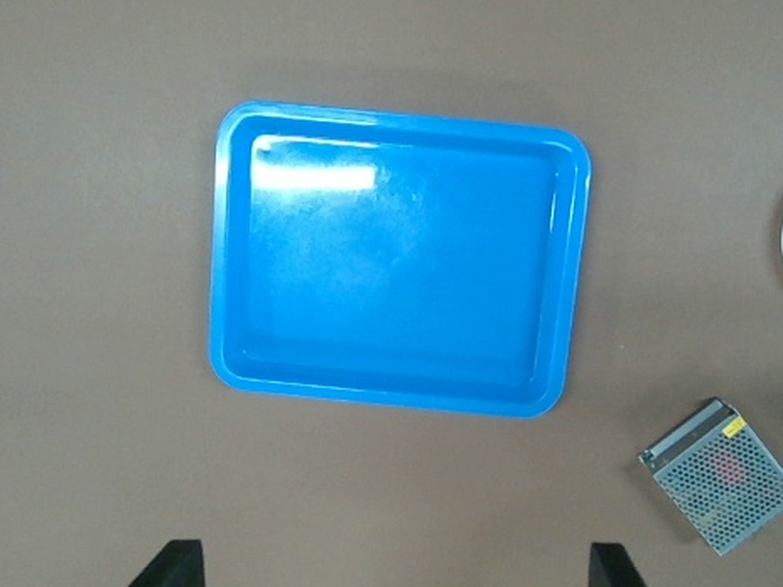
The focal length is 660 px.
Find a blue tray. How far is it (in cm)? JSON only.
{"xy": [400, 252], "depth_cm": 62.1}
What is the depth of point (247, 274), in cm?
62.5
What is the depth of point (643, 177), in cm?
60.7
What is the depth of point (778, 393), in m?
0.639
